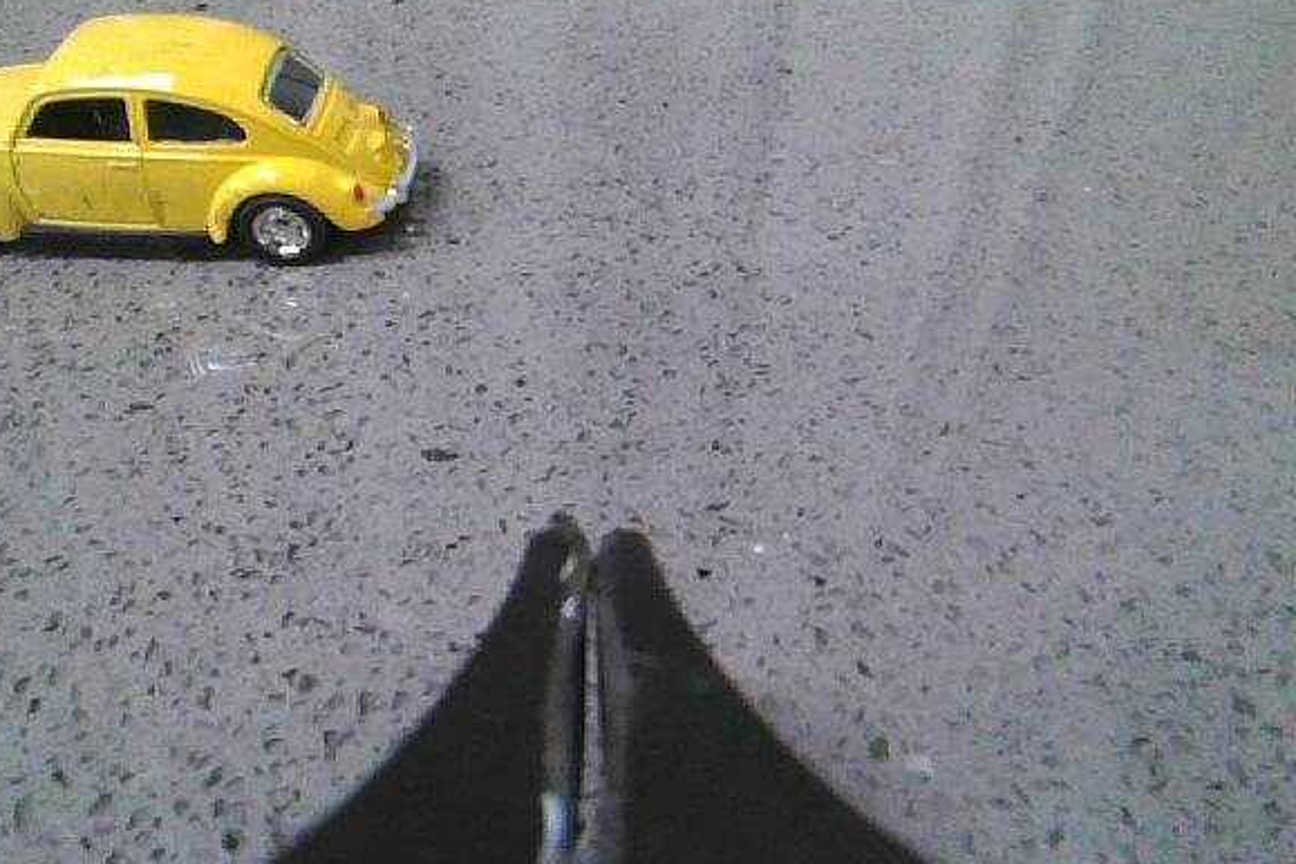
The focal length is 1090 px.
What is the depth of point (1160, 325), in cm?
22.3
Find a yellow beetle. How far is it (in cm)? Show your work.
Location: (193, 124)
Endpoints: (143, 232), (149, 15)
Size in pixels = sqrt((149 - 143)^2 + (232 - 15)^2) = 217 px
Physical size: about 4.6 cm
Distance = focal length * physical size / size in pixels = 1090 * 4.6 / 217 = 23.1 cm
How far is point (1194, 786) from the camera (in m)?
0.14
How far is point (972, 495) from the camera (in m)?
0.18
